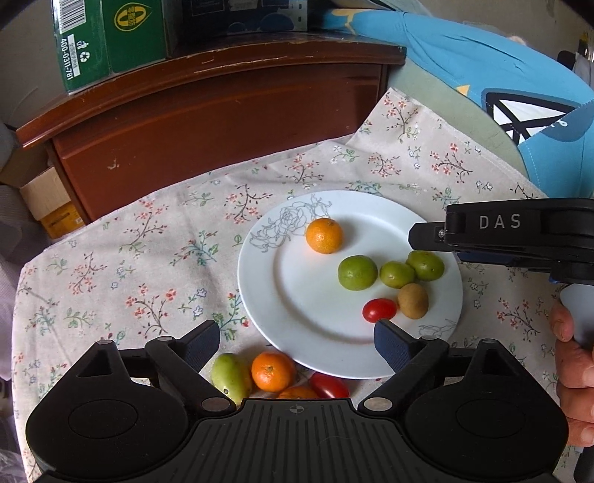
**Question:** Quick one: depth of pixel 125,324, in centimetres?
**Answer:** 20.7 centimetres, roughly.

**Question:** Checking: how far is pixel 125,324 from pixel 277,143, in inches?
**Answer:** Around 10.9 inches.

